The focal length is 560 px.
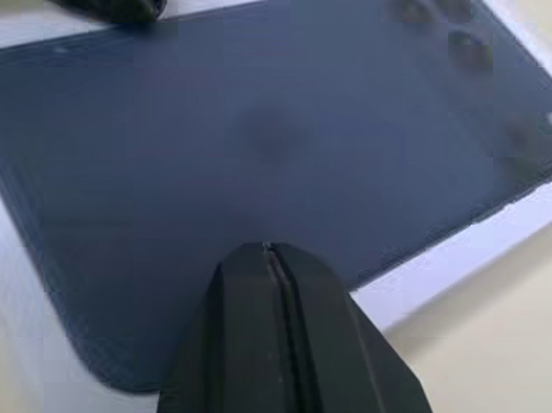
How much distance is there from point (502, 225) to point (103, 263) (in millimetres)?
92

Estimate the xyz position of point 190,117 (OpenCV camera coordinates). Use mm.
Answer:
(-18, -18, 113)

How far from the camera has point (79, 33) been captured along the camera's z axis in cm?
11.4

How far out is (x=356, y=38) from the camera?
0.491 ft

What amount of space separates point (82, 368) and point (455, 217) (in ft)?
0.285

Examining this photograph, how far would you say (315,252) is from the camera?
10.9 centimetres

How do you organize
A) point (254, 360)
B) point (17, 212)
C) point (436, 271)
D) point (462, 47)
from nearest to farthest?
point (254, 360), point (17, 212), point (436, 271), point (462, 47)

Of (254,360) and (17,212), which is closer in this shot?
(254,360)

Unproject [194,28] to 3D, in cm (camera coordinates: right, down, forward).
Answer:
(-1.9, -4.1, 12.7)

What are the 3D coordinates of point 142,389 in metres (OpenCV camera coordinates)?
(-0.020, 0.028, 0.081)

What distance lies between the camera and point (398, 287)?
11.3 centimetres

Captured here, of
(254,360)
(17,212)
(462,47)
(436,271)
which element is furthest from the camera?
(462,47)

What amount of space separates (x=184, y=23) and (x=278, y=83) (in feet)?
0.084

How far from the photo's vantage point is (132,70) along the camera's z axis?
0.372ft

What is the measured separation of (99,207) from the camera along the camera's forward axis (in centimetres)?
9.5

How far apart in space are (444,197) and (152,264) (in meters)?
0.071

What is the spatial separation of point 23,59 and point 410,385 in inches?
3.56

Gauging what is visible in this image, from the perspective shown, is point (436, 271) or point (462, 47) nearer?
point (436, 271)

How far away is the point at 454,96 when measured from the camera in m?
0.152

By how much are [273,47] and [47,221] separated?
7.1 cm

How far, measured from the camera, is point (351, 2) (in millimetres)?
157

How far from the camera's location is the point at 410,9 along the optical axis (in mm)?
165

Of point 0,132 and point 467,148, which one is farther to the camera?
point 467,148
